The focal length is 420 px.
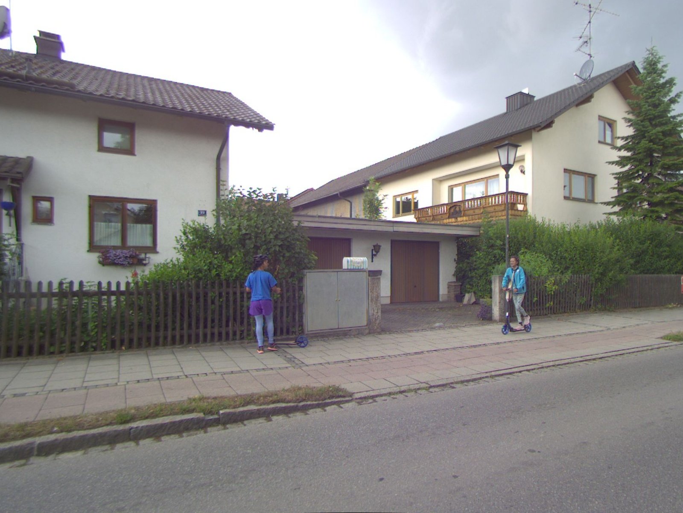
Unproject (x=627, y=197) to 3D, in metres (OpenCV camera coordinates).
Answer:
(11.73, -2.33, 16.81)

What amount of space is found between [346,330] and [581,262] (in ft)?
26.6

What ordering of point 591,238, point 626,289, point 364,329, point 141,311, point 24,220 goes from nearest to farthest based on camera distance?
point 141,311 < point 364,329 < point 24,220 < point 591,238 < point 626,289

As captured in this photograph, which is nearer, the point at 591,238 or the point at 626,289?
the point at 591,238

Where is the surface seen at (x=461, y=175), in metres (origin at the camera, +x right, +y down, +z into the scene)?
(6.26, -4.06, 21.68)

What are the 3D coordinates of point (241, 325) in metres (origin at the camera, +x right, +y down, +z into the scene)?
(-1.72, 1.15, 7.30)

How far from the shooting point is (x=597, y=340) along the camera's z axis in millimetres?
7726

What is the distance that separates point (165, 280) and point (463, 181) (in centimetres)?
1834

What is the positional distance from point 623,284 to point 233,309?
12.0 m

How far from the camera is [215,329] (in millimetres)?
7324

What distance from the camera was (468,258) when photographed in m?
16.3

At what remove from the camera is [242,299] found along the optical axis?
7.25 metres

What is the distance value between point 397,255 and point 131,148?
30.6ft

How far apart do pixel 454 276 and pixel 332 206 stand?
706 inches

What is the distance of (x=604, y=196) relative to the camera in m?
20.0

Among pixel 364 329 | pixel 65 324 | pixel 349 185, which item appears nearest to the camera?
pixel 65 324

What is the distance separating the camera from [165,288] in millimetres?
6679

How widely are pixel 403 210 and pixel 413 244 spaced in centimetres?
937

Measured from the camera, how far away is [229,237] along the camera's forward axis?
290 inches

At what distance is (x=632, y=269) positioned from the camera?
48.1 feet

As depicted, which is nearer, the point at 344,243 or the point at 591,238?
the point at 591,238

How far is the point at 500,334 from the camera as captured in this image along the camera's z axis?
821 cm

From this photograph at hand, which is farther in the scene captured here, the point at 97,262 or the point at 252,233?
the point at 97,262
